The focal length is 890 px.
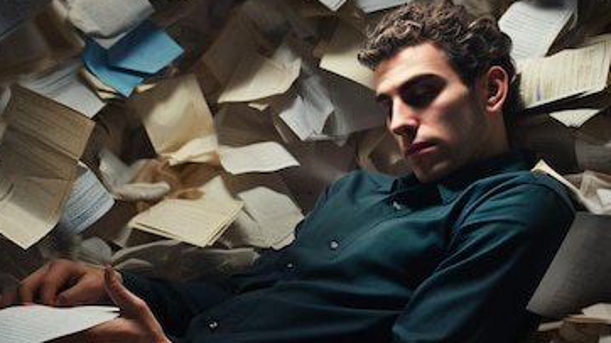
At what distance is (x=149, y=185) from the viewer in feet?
5.22

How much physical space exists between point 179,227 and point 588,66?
2.32 ft

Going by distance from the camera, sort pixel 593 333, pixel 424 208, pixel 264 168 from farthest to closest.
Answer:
1. pixel 264 168
2. pixel 424 208
3. pixel 593 333

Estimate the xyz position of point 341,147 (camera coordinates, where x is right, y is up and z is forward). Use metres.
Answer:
(0.07, 0.05, 1.71)

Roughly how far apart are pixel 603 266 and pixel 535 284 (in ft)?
0.27

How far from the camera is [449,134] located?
52.5 inches

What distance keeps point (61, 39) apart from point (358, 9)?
54cm

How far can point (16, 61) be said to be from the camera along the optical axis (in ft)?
4.96

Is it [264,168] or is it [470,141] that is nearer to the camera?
[470,141]

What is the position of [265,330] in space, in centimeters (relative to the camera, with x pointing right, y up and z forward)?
(-5, -21, 119)

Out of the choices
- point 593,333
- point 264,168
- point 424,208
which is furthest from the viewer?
point 264,168

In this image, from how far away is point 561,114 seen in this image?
139 centimetres

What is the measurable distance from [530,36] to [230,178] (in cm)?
59

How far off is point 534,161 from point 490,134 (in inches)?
3.1

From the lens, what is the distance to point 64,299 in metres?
1.23

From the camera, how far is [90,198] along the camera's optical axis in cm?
151

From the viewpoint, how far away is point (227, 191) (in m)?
1.62

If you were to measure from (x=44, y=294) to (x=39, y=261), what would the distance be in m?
0.23

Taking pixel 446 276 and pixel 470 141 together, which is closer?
pixel 446 276

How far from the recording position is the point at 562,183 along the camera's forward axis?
1.26 meters

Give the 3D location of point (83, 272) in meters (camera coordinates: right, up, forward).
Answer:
(-0.32, -0.15, 1.28)

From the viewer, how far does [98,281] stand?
1.26 meters

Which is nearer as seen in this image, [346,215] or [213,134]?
[346,215]
